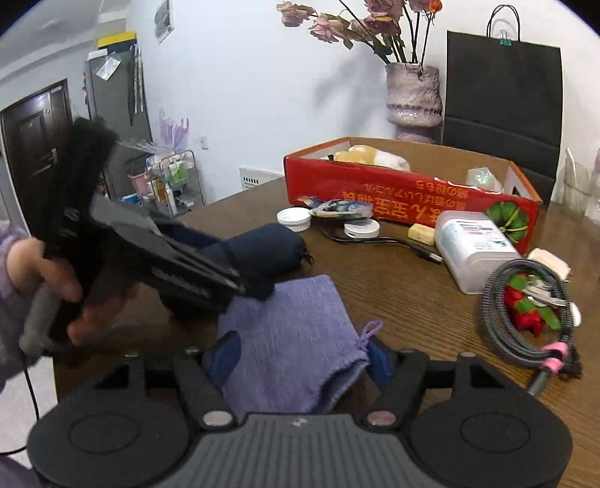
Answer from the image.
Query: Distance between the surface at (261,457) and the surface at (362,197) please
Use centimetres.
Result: 32.0
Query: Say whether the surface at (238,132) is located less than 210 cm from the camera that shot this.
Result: yep
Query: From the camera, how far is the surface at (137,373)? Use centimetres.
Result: 7.1
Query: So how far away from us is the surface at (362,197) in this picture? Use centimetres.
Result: 32.8
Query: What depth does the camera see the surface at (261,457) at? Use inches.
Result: 1.7
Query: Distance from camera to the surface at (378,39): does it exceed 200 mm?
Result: yep
